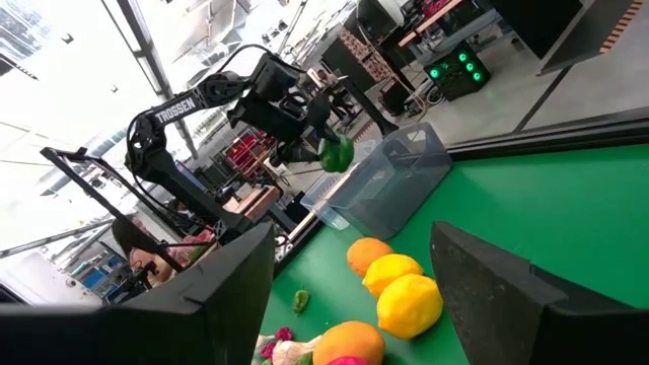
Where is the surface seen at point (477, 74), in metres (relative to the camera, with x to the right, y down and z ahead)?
(1.477, -1.026, 3.148)

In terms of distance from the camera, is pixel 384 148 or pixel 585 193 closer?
pixel 585 193

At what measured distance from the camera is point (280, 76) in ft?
1.89

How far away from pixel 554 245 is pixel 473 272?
0.900 feet

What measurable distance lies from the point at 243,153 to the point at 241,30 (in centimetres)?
170.9

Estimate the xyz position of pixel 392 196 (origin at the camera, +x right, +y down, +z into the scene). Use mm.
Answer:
(108, 22, 510)

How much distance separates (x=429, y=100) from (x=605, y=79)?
2.02 meters

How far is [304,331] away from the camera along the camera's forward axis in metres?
0.49

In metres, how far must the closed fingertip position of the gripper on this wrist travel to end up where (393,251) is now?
0.39

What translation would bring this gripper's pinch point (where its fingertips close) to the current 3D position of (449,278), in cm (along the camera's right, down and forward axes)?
(2.6, 0.9, -1.4)

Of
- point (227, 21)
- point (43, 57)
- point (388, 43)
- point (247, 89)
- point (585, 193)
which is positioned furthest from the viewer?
point (227, 21)

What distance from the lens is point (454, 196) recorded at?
0.48m

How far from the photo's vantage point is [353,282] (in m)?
0.50

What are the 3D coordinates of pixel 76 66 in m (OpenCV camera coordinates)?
(-2.359, -1.104, 3.135)

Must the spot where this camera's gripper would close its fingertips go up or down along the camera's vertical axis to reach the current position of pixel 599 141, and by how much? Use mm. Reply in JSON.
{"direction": "up", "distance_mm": 61}

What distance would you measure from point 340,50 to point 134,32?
2287 mm

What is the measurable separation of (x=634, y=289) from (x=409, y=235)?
0.28m

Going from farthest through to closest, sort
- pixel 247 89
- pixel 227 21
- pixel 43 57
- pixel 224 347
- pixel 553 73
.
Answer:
1. pixel 227 21
2. pixel 43 57
3. pixel 553 73
4. pixel 247 89
5. pixel 224 347

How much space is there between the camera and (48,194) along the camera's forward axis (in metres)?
3.88

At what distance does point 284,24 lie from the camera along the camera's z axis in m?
4.61

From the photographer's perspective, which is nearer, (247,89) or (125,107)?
(247,89)

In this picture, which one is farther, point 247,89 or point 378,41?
point 378,41

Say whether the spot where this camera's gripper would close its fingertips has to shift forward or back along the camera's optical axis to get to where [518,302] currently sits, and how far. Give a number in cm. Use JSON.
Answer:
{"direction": "back", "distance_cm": 4.4}

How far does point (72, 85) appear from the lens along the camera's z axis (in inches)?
129.06

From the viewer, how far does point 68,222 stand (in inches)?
156.69

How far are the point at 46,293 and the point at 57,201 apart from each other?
1177 mm

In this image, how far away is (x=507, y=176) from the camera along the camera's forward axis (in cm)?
42.4
